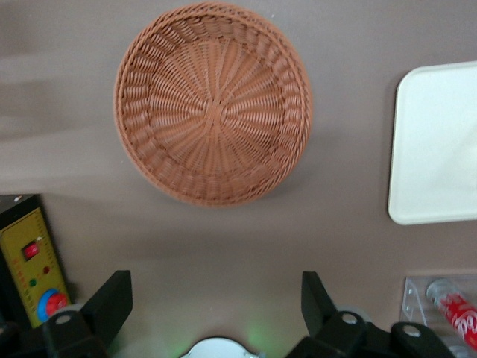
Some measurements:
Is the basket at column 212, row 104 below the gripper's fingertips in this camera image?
no
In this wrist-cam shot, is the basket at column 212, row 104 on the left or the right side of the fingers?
left
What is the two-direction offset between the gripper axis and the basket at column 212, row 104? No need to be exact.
1 in left / 5 in up
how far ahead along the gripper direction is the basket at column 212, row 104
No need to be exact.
about 13 in
